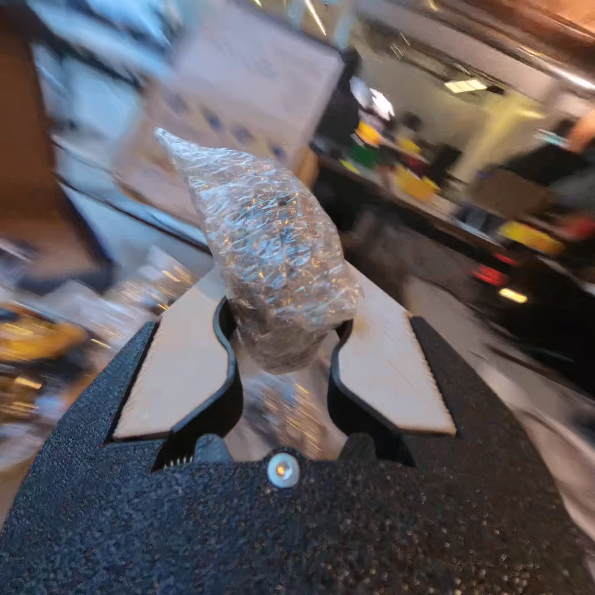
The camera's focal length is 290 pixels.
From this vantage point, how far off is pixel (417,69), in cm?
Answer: Approx. 486.3cm
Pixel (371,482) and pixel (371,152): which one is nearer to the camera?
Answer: Pixel (371,482)
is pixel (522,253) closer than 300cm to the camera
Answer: Yes
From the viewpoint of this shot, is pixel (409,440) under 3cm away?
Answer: No
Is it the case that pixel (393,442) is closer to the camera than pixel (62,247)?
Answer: Yes
